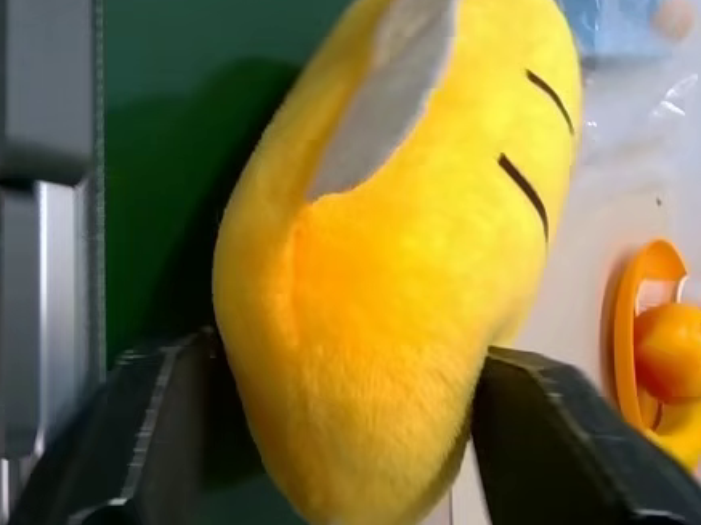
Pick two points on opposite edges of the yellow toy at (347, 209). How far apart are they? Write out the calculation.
Actual span ~ 4.8 cm
Edge pixels: (247, 166), (533, 291)
Span in the image = sqrt((533 - 247)**2 + (291 - 166)**2) = 312 px
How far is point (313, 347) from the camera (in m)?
0.08
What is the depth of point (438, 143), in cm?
9.0
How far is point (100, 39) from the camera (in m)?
0.09
